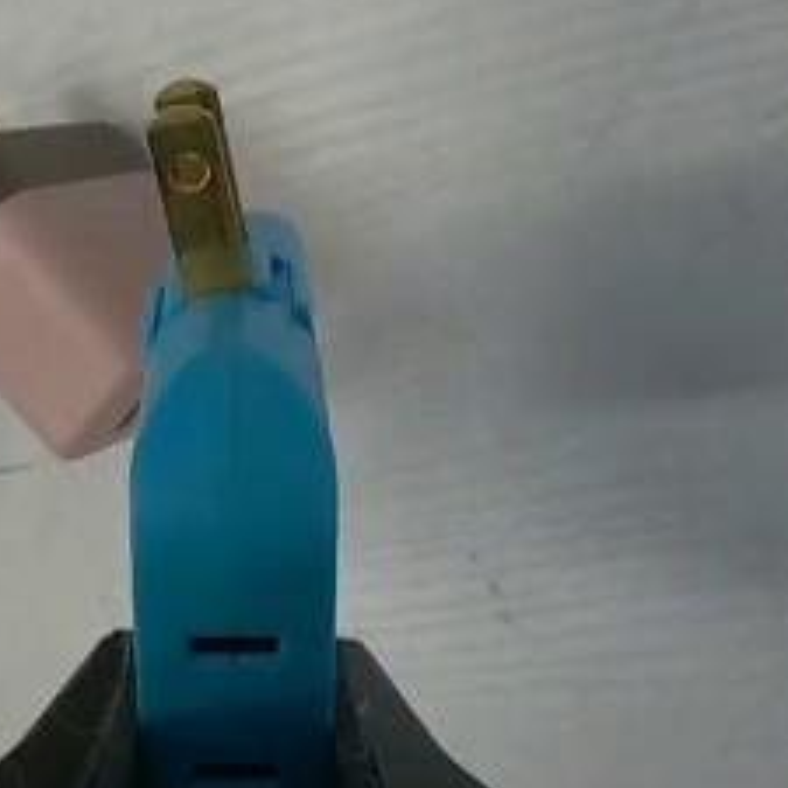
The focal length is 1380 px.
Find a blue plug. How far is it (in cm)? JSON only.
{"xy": [236, 492], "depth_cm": 10.6}
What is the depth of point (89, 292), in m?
0.191
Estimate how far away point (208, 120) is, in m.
0.118
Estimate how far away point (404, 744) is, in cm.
10.9
